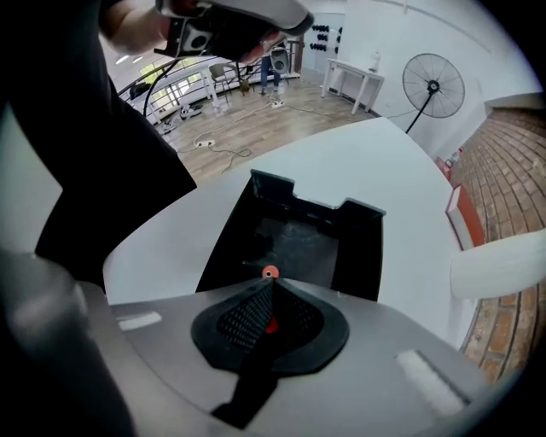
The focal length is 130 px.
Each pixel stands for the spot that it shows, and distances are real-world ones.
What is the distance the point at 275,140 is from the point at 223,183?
1330 millimetres

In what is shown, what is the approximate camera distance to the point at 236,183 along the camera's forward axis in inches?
6.40

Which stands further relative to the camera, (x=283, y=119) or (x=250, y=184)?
(x=283, y=119)

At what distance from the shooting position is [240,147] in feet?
3.95

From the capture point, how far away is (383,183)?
166mm

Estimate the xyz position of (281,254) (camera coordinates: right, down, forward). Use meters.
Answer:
(0.008, 0.044, 0.135)

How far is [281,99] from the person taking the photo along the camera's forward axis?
1.75m

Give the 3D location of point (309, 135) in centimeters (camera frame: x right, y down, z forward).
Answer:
(40.2, -91.8, 132.6)

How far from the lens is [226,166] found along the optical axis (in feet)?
3.61

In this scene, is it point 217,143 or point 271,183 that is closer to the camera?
point 271,183

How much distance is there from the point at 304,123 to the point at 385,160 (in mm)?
1648

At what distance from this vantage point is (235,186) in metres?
0.16

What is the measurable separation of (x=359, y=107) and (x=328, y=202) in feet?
10.43

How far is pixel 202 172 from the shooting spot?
1.07 m

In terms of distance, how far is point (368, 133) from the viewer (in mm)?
222

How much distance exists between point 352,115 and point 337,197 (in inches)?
101.02

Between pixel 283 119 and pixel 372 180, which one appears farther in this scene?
pixel 283 119

